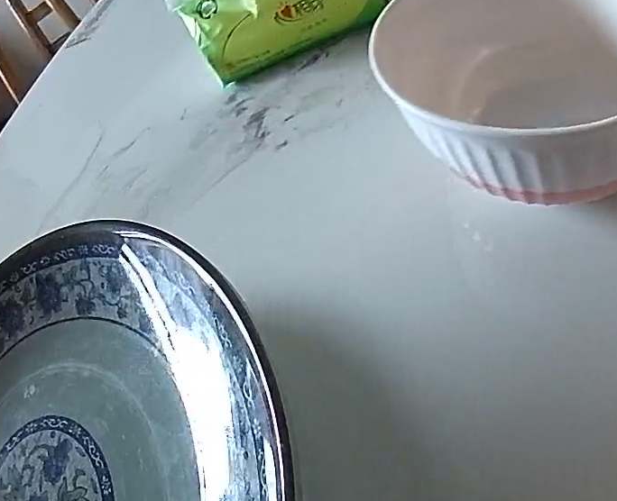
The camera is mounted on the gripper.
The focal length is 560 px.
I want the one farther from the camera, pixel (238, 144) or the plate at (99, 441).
Pixel (238, 144) sits farther back.
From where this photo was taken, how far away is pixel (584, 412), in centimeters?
I'd estimate 15.5 cm.
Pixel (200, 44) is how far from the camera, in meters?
Roughly 0.306 m.
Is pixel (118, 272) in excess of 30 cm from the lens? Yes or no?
no
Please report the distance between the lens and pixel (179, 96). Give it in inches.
I'd say 14.2 in.
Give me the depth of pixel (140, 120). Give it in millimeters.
The depth is 370 mm.
